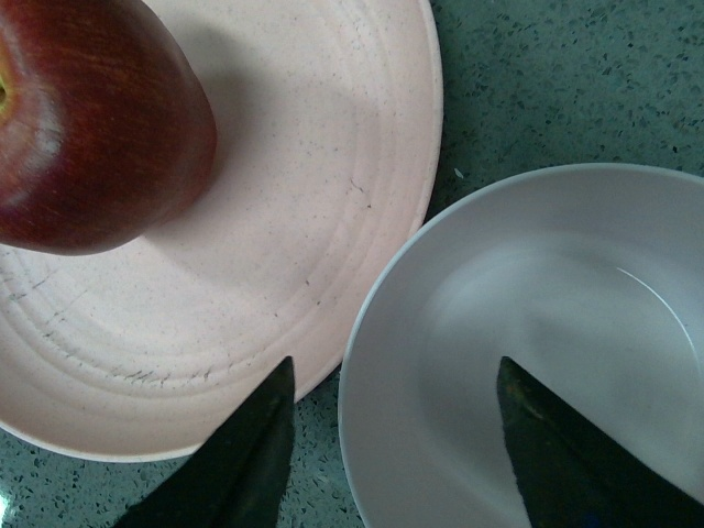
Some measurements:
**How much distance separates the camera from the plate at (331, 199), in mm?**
Roughly 159 millimeters from the viewpoint.

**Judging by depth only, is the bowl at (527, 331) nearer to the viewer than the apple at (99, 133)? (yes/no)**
no

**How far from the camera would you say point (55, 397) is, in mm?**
I'd say 167 millimeters.

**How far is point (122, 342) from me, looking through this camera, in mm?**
Maybe 175 millimeters.

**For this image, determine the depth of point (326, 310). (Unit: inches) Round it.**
Looks like 6 inches.

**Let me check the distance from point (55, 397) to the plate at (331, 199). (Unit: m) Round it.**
0.13 meters or so.

